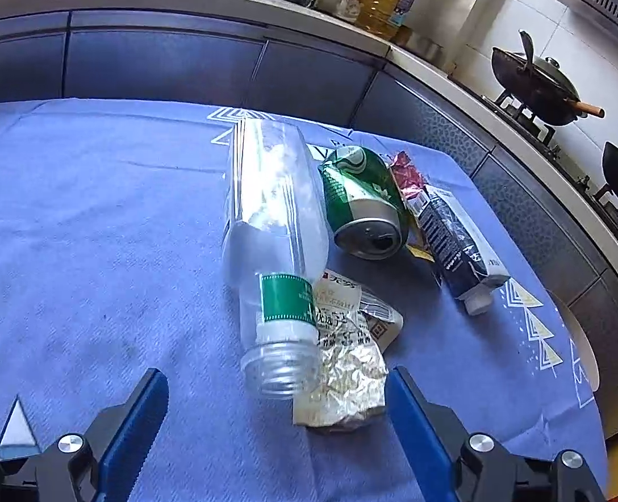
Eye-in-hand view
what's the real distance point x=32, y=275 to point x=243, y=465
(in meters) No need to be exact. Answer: My estimate is 0.17 m.
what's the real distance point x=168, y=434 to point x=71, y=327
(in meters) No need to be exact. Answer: My estimate is 0.08 m.
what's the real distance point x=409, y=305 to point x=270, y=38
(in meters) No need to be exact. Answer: My estimate is 0.61 m.
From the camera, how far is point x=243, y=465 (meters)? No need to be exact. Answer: The depth is 0.15 m.
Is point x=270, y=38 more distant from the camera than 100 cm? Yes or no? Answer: No.
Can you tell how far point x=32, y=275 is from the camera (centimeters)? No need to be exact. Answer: It's roughly 17 cm from the lens.
